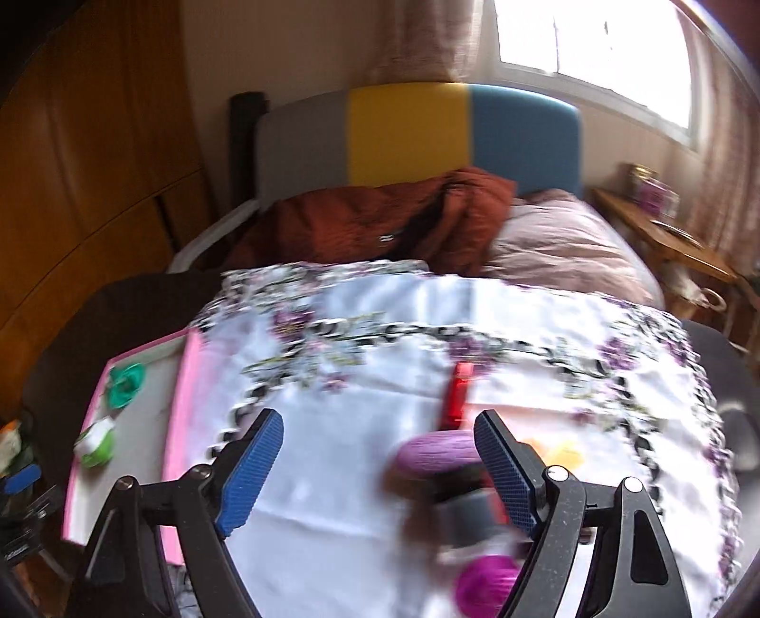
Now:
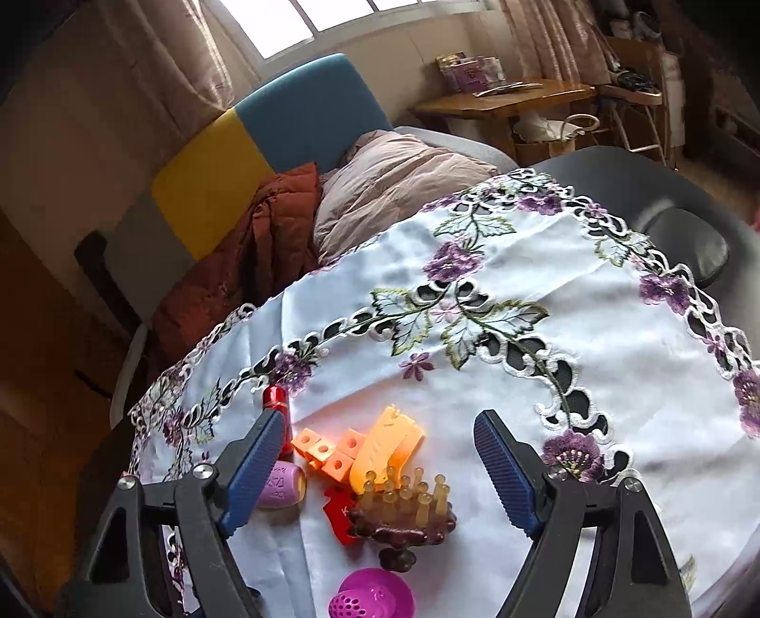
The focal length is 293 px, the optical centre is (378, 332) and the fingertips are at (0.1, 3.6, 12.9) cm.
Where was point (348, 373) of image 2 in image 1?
[527, 389]
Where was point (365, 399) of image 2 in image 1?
[536, 417]
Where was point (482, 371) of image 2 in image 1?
[617, 444]
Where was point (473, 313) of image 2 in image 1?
[622, 401]
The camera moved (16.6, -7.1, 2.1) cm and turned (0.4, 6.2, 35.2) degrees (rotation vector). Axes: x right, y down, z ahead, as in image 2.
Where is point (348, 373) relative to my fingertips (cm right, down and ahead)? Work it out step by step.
Same point in image 1: (527, 389)
Lens distortion: too large to triangulate
Estimated depth ~ 27.0 cm
Right of the camera = (x - centre x) * depth / focal length = (348 - 378) * 27.0 / 293 = -2.8 cm
Down from the camera = (y - centre y) * depth / focal length = (373 - 332) * 27.0 / 293 = 3.8 cm
From the fingertips = (right, down, depth) - fingertips = (-2.8, 3.8, 27.0) - (0.1, 3.6, 12.9) = (-2.9, 0.2, 14.1) cm
If I closed now, would that point be between the fingertips? no
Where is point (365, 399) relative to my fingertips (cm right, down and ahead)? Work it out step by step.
Same point in image 1: (536, 417)
Lens distortion: too large to triangulate
Estimated depth ~ 24.6 cm
Right of the camera = (x - centre x) * depth / focal length = (365 - 378) * 24.6 / 293 = -1.1 cm
Down from the camera = (y - centre y) * depth / focal length = (399 - 332) * 24.6 / 293 = 5.6 cm
From the fingertips = (right, down, depth) - fingertips = (-1.1, 5.6, 24.6) - (0.1, 3.6, 12.9) = (-1.2, 2.0, 11.7) cm
If I closed now, would that point be between the fingertips? no
